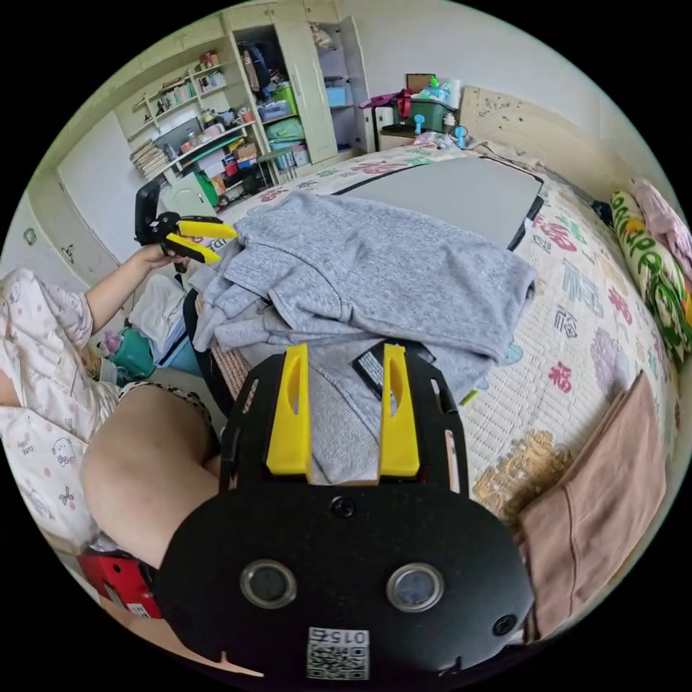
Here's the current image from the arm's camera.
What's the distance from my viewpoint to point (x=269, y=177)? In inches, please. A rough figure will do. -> 73
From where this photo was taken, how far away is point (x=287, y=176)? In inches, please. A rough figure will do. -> 77
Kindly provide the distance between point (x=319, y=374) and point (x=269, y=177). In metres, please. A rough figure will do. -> 2.82
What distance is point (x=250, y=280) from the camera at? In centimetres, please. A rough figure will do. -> 31
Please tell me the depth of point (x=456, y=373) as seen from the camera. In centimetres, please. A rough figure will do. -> 25
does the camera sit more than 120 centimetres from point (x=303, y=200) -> no
